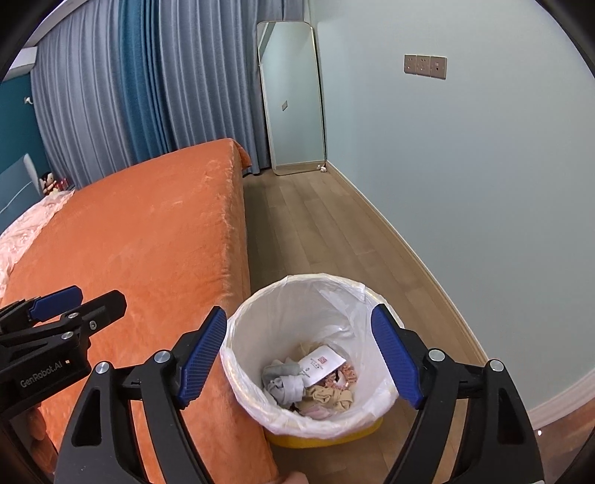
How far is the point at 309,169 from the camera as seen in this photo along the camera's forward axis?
2.016 metres

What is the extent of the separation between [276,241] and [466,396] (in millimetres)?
1236

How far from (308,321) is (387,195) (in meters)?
0.995

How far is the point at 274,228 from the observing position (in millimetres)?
1366

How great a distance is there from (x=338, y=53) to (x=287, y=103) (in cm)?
65.1

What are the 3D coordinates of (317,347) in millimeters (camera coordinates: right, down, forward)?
(42, 219, 487)

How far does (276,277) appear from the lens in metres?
1.083

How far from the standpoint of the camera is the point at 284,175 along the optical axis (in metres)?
1.964

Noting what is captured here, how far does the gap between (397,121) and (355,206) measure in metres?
0.689

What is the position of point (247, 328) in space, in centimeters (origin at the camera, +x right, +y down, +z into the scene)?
(-8.1, 12.3, 34.3)

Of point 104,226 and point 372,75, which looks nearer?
point 104,226

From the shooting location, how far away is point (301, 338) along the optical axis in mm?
476

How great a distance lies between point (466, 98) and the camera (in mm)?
485

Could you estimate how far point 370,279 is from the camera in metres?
1.038

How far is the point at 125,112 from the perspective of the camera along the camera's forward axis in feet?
4.116

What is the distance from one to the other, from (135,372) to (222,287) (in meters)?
0.383

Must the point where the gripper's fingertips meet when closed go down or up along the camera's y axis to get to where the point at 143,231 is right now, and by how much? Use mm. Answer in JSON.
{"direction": "up", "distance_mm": 92}

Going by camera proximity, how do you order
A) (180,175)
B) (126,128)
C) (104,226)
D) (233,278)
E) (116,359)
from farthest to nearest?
(126,128), (180,175), (104,226), (233,278), (116,359)

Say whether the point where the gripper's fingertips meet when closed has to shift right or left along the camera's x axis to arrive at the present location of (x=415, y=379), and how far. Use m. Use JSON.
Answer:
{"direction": "right", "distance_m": 0.043}

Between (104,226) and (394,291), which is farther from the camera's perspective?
(394,291)

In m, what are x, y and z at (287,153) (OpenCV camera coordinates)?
(-0.106, -0.868, 1.952)

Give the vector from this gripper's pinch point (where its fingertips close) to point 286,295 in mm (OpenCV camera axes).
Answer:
(-22, 40, 258)

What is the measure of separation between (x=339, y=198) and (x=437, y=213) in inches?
33.33

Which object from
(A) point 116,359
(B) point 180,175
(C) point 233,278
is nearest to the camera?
(A) point 116,359

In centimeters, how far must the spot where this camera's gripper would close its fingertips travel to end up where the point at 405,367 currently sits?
6.7

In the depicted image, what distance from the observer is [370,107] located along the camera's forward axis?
42.75 inches
